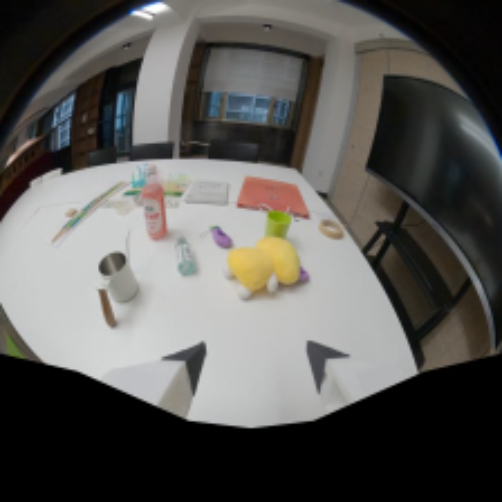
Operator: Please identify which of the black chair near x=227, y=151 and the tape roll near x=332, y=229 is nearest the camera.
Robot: tape roll
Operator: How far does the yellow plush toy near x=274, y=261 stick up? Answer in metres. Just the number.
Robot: 0.088
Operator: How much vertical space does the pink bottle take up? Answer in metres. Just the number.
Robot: 0.200
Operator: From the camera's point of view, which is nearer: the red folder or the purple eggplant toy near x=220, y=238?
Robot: purple eggplant toy
